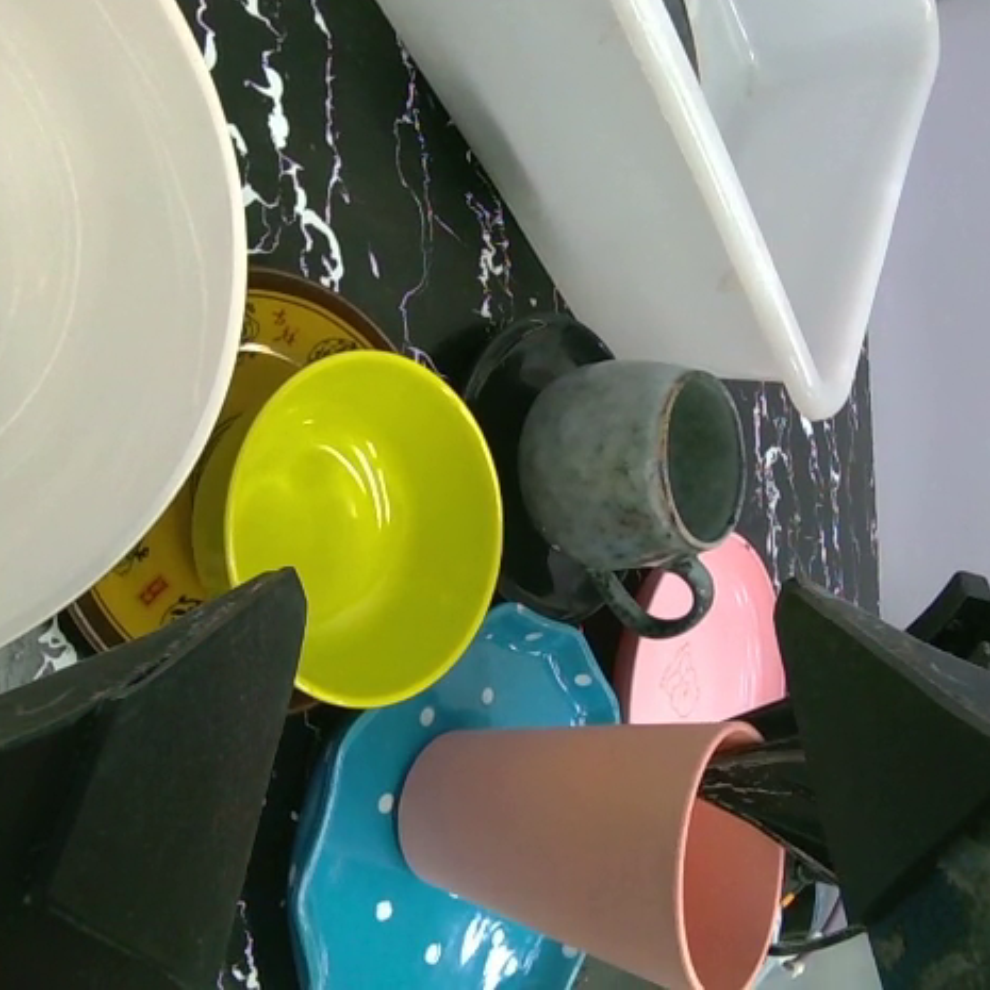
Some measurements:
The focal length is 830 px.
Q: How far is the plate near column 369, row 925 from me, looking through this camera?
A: 31.2 cm.
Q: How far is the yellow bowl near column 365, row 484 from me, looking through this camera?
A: 30.9 cm.
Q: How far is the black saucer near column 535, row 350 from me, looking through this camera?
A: 39.0 cm.
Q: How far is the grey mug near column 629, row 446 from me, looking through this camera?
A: 33.7 cm.
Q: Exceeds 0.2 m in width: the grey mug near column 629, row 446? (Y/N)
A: N.
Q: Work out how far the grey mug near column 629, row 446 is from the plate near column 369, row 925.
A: 21.0 cm.
